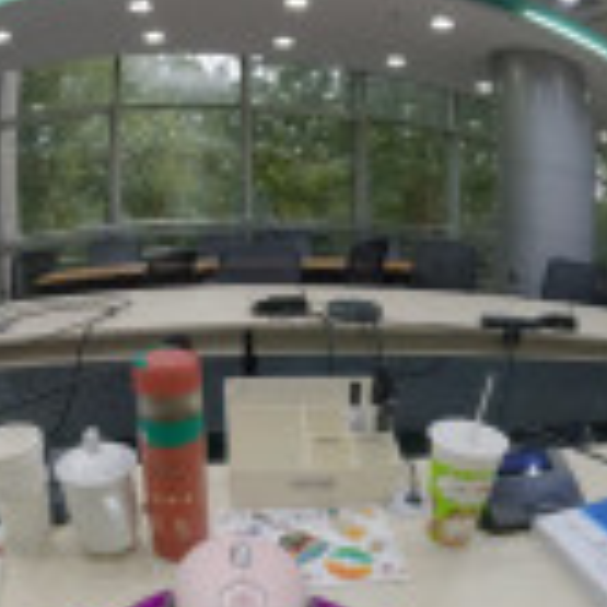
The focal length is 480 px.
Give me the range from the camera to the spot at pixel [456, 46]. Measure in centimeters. 397.9 cm.
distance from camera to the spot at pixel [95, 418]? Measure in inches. 71.0 in.
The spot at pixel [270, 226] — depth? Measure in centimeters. 524.4 cm.
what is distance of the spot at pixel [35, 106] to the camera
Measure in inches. 167.1 in.
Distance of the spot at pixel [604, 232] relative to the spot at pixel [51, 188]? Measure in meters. 7.207 m.
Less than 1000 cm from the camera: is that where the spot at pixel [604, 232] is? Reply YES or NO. YES.
